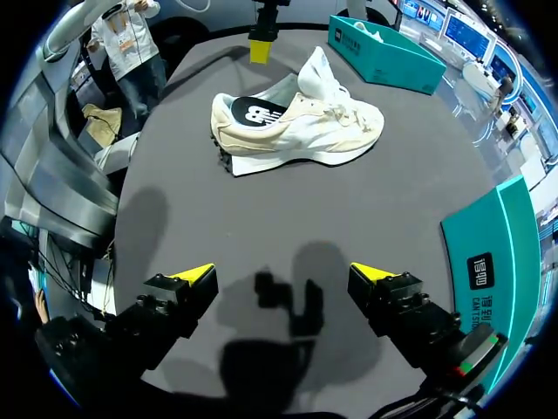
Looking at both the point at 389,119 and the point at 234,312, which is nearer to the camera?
the point at 234,312

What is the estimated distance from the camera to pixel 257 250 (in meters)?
0.240

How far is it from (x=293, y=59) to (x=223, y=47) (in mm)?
361

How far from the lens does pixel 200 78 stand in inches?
17.10

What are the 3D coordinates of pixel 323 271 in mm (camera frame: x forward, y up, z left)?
(227, -93, -53)

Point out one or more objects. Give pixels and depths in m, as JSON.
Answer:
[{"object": "tongue", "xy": [324, 75], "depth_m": 0.181}]

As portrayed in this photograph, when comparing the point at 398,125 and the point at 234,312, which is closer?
the point at 234,312

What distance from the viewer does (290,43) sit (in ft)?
1.761

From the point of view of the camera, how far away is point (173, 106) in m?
0.381

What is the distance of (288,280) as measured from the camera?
8.82 inches

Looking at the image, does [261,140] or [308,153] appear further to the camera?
[308,153]

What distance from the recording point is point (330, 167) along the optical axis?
29.0 centimetres

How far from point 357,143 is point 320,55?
0.146 metres

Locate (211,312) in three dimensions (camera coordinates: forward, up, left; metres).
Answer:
(0.205, -0.151, 0.097)

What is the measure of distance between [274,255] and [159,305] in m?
0.191

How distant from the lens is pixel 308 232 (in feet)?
0.818

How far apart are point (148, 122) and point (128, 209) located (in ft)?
0.831

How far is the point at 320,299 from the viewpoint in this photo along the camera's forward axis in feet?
0.696
